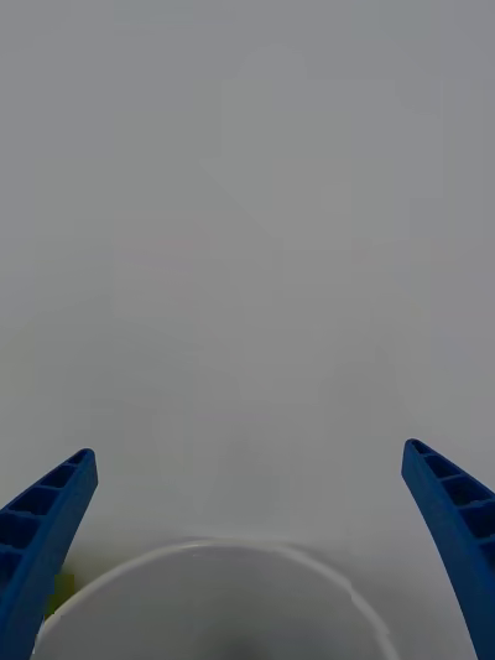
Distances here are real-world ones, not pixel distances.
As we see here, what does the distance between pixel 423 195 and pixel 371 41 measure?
0.092 metres

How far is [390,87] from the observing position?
269 millimetres

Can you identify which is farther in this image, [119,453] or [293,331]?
[119,453]

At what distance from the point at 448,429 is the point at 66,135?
0.978ft

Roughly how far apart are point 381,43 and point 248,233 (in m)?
0.130

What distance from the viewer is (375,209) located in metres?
0.275

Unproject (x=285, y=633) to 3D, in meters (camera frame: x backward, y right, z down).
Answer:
(-0.309, 0.024, 0.192)

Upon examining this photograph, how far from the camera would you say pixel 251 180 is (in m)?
0.287

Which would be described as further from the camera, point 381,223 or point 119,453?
point 119,453

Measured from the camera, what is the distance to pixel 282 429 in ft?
1.023

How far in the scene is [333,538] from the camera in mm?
324

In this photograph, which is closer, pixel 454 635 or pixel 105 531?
pixel 454 635

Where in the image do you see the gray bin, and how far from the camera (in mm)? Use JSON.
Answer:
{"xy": [208, 632], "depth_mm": 324}

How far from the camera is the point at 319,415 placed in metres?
0.304

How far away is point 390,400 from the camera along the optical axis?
0.292 m

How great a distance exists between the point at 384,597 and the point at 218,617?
0.112 metres

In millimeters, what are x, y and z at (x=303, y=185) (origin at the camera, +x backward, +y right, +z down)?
(-281, 33, -84)

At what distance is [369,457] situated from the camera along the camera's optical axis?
0.993 ft
